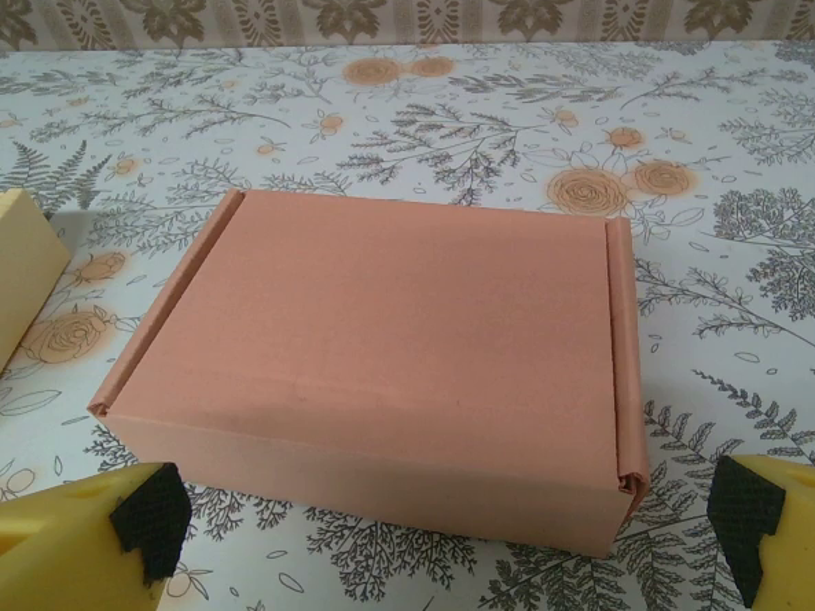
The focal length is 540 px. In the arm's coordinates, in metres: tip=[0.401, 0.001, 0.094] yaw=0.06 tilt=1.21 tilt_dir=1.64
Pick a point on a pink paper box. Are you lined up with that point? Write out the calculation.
Pink paper box: at (385, 337)
Where the gripper would land if lowered straight down: (459, 603)
Gap right in the image ≈ -0.019 m
Gap up in the image ≈ 0.062 m
Image right, in the arm's axes = (cos(yaw), sin(yaw)) = (cos(0.06), sin(0.06)) = (0.998, 0.060)
Image up, in the arm's axes = (-sin(yaw), cos(yaw)) = (-0.060, 0.998)
Move = gap right × image right + gap up × image up = -0.019 × (0.998, 0.060) + 0.062 × (-0.060, 0.998) = (-0.023, 0.061) m
Goal = tip + move = (0.401, 0.001) + (-0.023, 0.061) = (0.378, 0.062) m
Distance to move = √((-0.023)² + 0.061²) = 0.065 m
Lined up (within 0.02 m)? 0.065 ≥ 0.02, so no
